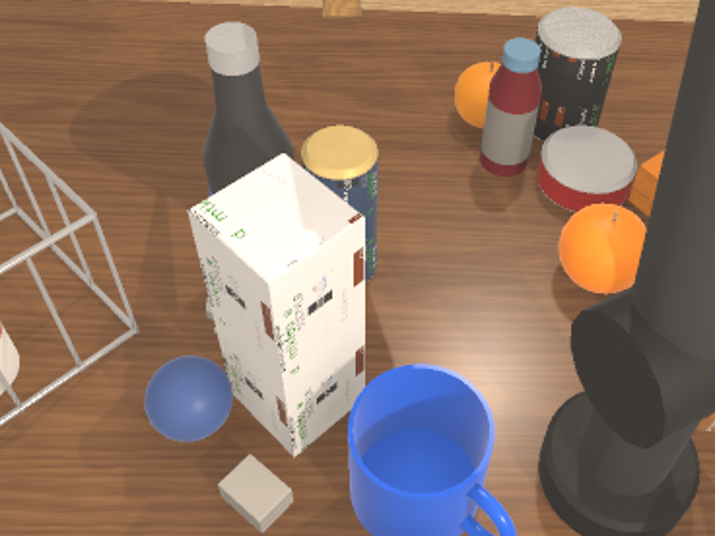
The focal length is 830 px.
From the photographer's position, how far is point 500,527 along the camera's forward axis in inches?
18.82

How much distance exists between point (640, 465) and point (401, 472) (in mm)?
161

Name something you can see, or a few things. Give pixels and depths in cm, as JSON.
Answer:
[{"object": "ball", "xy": [189, 399], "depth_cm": 54.9}, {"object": "block", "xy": [255, 492], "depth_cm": 54.3}, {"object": "can", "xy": [574, 68], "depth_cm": 69.1}]

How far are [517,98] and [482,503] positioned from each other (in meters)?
0.341

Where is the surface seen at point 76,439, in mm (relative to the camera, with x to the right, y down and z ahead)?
(-188, 116, 591)

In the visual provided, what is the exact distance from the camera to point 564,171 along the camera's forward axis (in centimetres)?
69.7

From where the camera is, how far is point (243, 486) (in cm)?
54.5

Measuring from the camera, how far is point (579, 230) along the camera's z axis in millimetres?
625

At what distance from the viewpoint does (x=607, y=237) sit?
613mm

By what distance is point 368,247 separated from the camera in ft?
2.074

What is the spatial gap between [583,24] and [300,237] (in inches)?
15.77

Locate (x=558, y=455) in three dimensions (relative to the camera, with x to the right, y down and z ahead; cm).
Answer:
(13.1, 12.2, 53.7)

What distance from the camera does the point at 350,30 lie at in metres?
0.880

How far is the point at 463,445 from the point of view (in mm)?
571
